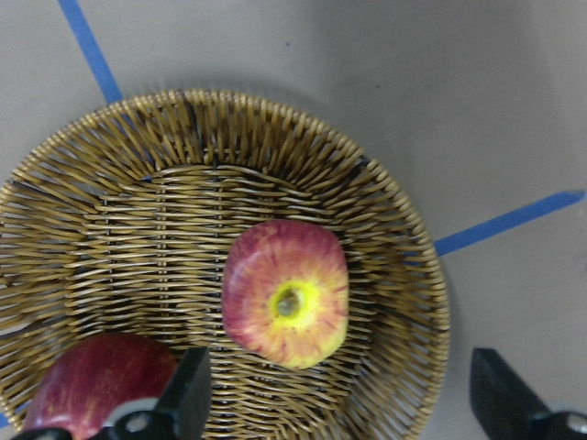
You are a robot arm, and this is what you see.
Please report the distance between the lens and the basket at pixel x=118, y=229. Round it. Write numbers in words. twenty-six centimetres
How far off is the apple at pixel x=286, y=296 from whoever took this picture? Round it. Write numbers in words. twenty centimetres
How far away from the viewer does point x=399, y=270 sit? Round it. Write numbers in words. twenty-five centimetres
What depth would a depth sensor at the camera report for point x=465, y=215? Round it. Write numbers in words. twenty-six centimetres
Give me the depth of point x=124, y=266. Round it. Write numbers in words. twenty-six centimetres
